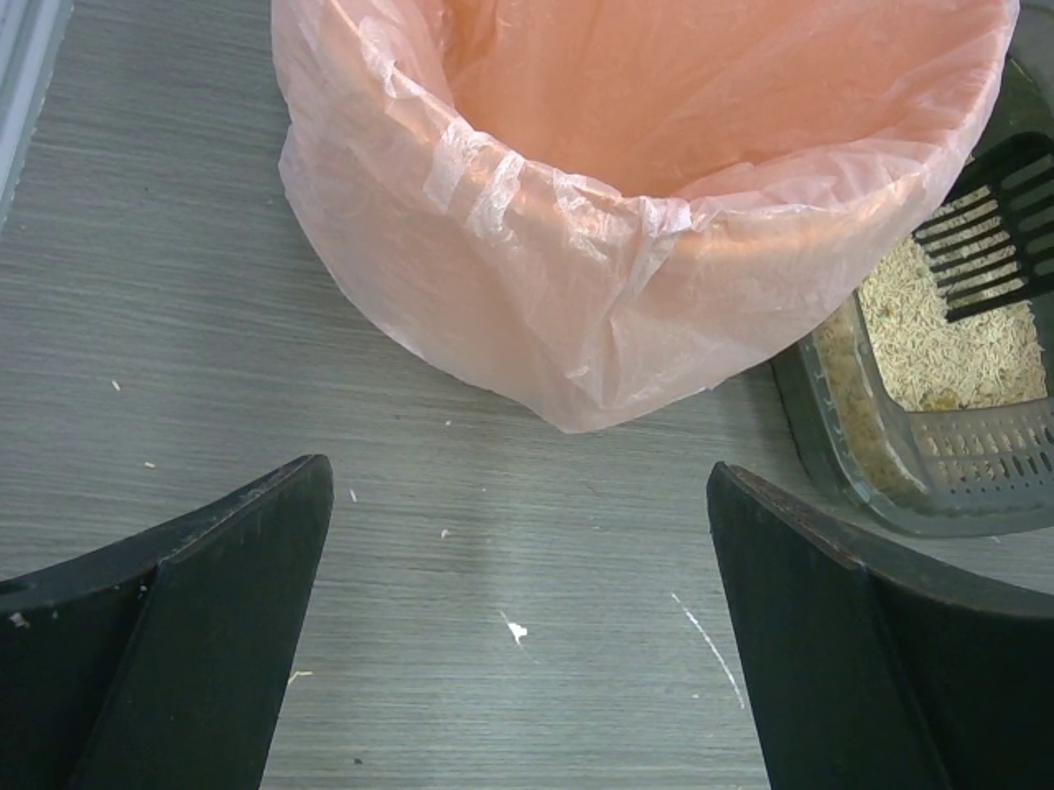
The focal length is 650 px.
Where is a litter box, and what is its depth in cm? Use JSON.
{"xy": [858, 445], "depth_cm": 35.4}
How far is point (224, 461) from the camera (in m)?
0.358
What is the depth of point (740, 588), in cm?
12.6
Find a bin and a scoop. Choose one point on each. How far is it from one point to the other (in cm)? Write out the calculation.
Bin: at (544, 311), depth ≈ 18.6 cm
Scoop: at (988, 249), depth ≈ 48.3 cm
Gap across the image ≈ 35.8 cm
Depth gap = 48.3 − 18.6 = 29.7 cm
Total distance = √(gap across the image² + depth gap²) = √(35.8² + 29.7²) = 46.5 cm
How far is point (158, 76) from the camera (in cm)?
41.0
